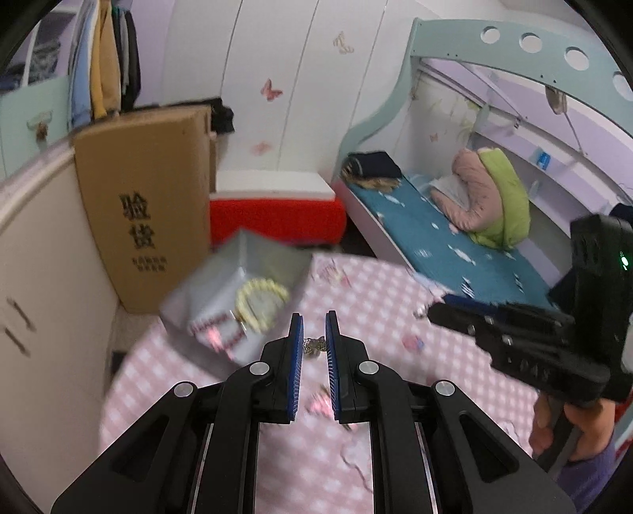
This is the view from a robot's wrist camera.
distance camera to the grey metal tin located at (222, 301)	272 millimeters
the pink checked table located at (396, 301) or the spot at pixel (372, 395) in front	the spot at pixel (372, 395)
